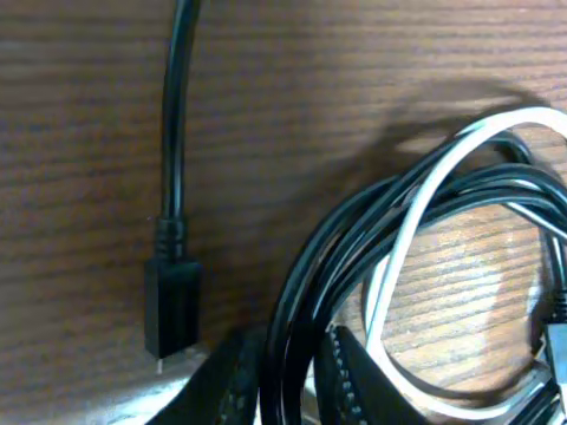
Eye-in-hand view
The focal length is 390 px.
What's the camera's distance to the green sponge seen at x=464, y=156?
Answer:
I can't answer that: there isn't a green sponge in the photo.
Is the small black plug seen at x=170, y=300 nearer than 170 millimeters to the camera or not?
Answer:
Yep.
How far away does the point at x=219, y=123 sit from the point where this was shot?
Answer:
85 millimeters.
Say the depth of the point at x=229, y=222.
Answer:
Looks like 90 millimeters.
